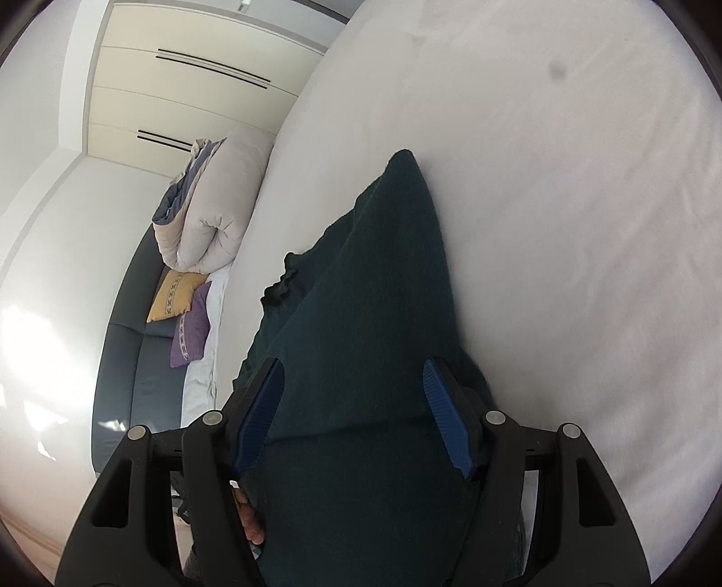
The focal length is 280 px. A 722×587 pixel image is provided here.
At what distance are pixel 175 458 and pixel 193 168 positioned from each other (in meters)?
1.857

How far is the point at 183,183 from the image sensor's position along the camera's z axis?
136.2cm

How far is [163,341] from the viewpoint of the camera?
1692 mm

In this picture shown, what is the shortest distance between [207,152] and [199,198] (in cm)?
47.1

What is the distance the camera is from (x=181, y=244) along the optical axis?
142.7 cm

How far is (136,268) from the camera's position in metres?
1.915

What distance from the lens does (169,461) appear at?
6.1 cm

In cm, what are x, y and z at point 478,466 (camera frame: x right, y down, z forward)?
(3.2, 4.7, 6.4)

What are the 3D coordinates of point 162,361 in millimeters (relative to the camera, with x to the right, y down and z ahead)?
(-1441, 456, 1626)

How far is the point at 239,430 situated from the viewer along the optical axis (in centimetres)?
7.5

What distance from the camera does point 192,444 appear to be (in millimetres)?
65

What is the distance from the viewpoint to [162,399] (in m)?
1.513

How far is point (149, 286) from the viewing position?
190.4 centimetres

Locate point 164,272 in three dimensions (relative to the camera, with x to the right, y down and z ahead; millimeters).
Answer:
(-1767, -230, 2069)

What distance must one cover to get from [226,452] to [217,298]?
166.0 cm

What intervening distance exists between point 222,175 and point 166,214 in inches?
15.64

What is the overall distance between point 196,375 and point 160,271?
50.74 inches
